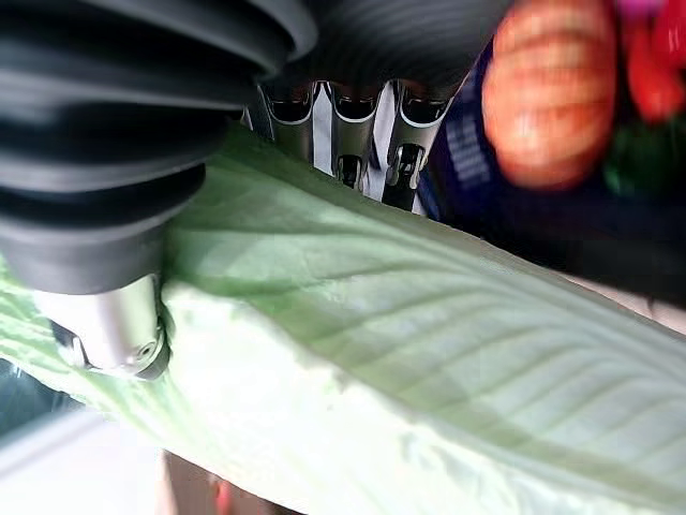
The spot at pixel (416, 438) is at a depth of 0.09 metres.
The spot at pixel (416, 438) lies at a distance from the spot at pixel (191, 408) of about 0.06 metres.
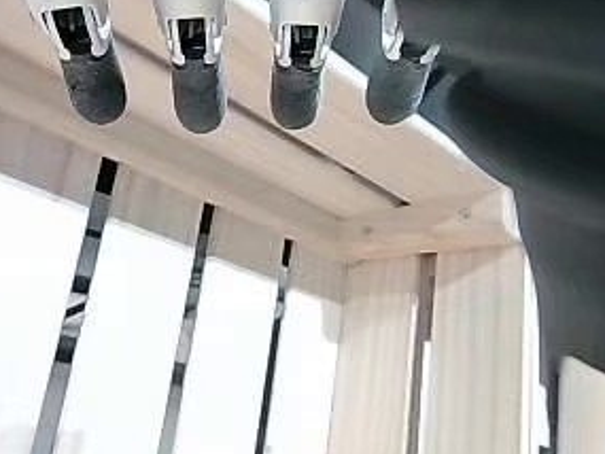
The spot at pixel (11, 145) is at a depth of 0.35 metres.
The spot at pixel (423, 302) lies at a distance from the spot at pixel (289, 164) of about 0.14 metres.
